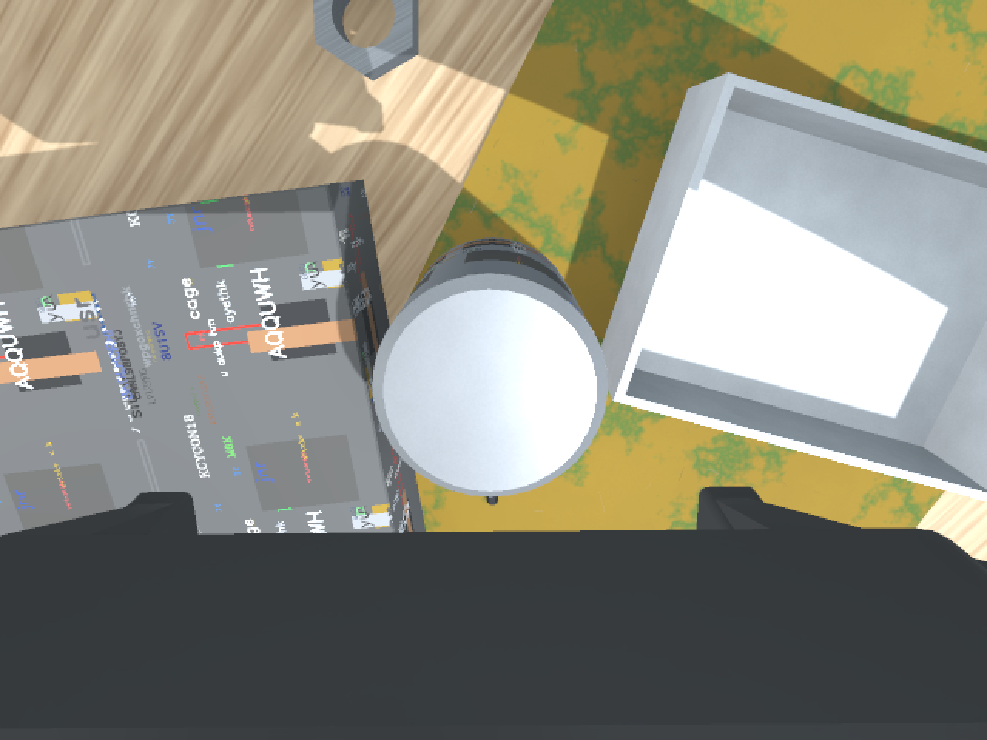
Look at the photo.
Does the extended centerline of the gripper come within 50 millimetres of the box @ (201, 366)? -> Nope
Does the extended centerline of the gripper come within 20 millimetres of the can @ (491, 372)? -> Yep
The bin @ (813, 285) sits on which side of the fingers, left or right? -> Going by the photo, right.
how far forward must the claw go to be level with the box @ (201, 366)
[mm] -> Close to 135 millimetres.
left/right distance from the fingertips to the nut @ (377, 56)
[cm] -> 3.9 centimetres left.
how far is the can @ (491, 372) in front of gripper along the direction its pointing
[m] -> Approximately 0.090 metres.
